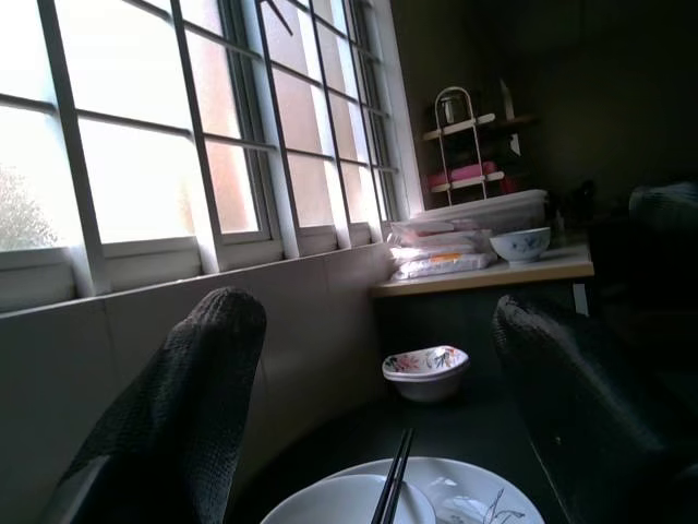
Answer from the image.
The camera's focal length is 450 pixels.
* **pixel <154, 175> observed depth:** 57.8 cm
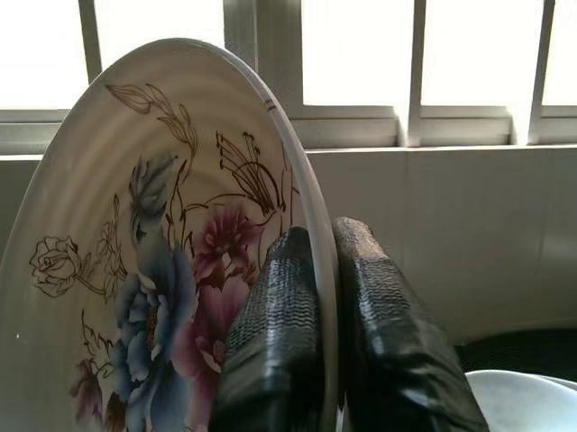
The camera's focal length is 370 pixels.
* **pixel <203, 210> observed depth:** 14.8 cm
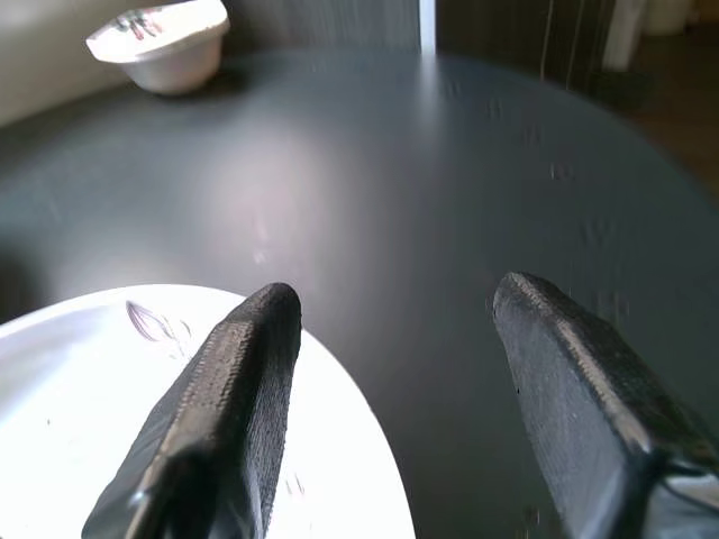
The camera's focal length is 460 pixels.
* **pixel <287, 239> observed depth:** 25.7 cm
